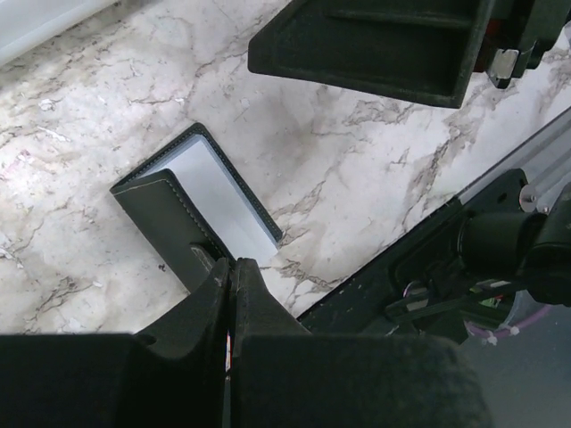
Prompt: How far back from the spot at [387, 126] is the spot at [484, 103] along the optical axis? Tell me briefly.
Response: I'd say 2.3 inches.

Prompt: How far into the scene is the spot at [479, 28], counting from the camera? Tell me briefly.
Response: About 4.7 inches.

Prompt: Estimate depth: the spot at [246, 240]. Tell me briefly.
Response: 10.3 inches.

Prompt: How far back from the lens is the spot at [147, 140]? Tell me briefly.
Response: Roughly 9.8 inches from the viewpoint.

Prompt: From this vantage point, how far off is the spot at [337, 250]? Tell me briefly.
Response: Maybe 12.7 inches.

Prompt: Using depth, how far is the spot at [246, 240] from the spot at [387, 126]? Tell me briefly.
Response: Approximately 6.7 inches.

